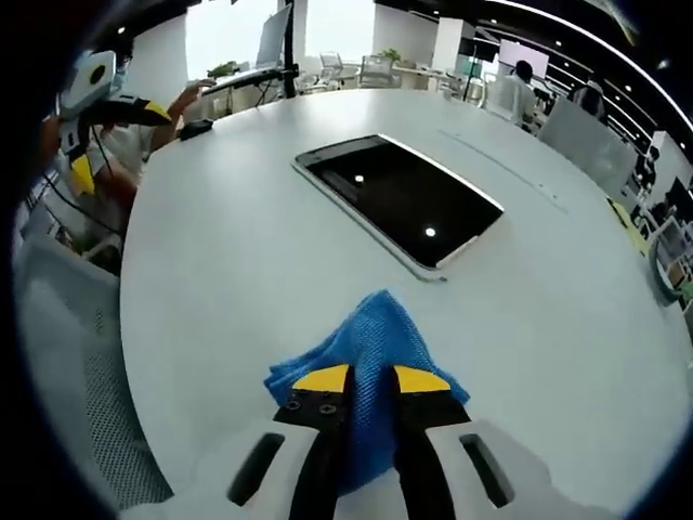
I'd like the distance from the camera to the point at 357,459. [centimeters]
about 8.2 cm
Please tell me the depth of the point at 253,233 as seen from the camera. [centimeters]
about 19.7 cm
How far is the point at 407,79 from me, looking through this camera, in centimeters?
about 330.8 cm
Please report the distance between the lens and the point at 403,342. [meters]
about 0.119 m
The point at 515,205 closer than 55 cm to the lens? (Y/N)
Y
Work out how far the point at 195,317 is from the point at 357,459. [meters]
about 0.150 m
